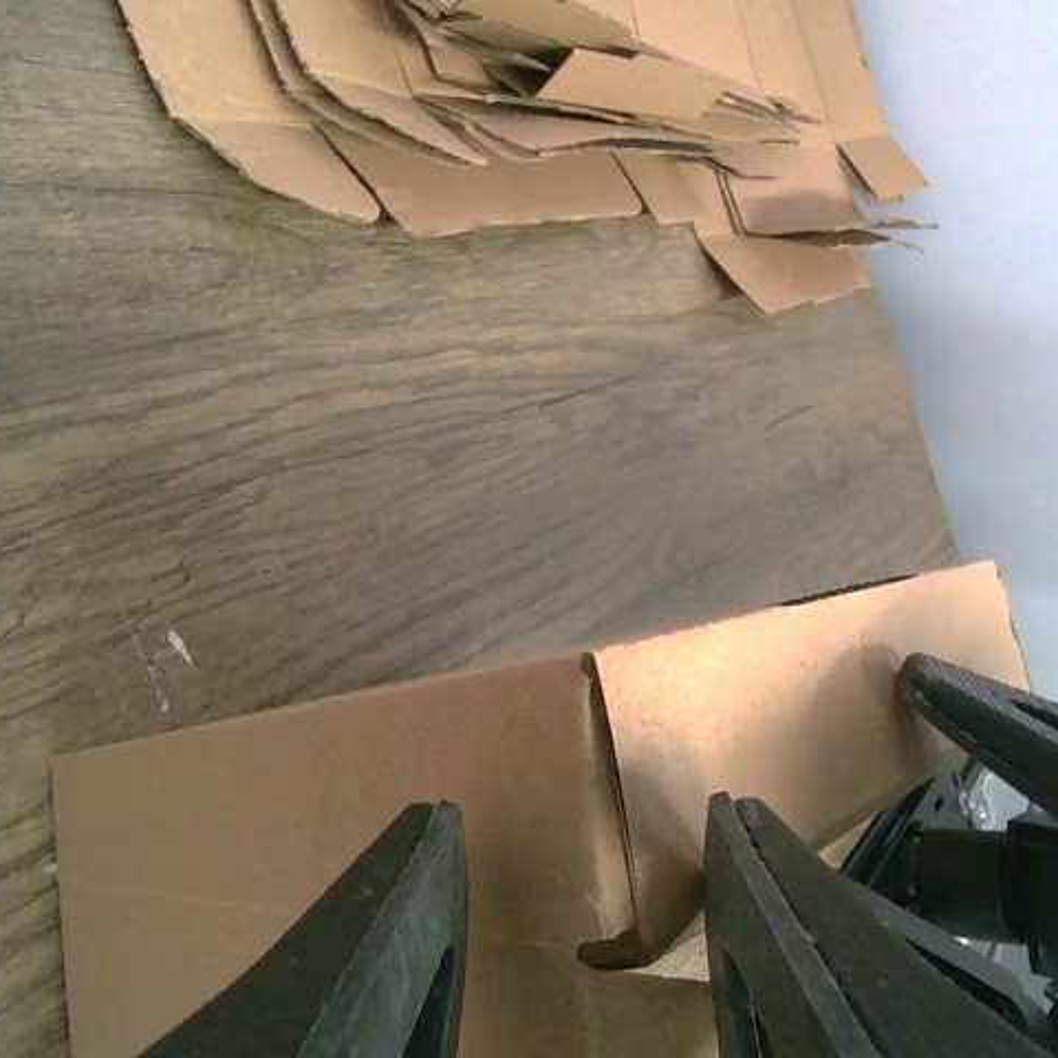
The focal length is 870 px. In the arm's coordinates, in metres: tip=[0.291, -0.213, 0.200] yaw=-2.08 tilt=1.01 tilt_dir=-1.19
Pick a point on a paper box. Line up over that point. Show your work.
Paper box: pixel (201, 836)
Spot straight below the gripper: (585, 851)
Gap right in the picture ≈ -0.001 m
Gap up in the picture ≈ -0.002 m
Picture right, in the arm's axes = (cos(yaw), sin(yaw)) = (cos(-2.08), sin(-2.08)) = (-0.487, -0.873)
Picture up, in the arm's axes = (-sin(yaw), cos(yaw)) = (0.873, -0.487)
Move = gap right · picture right + gap up · picture up = -0.001 · (-0.487, -0.873) + (-0.002) · (0.873, -0.487) = (-0.001, 0.002) m
Target = tip + move = (0.291, -0.213) + (-0.001, 0.002) = (0.290, -0.211) m
Distance to move = √((-0.001)² + 0.002²) = 0.002 m
Already lined up (within 0.02 m)? 0.002 < 0.02, so yes
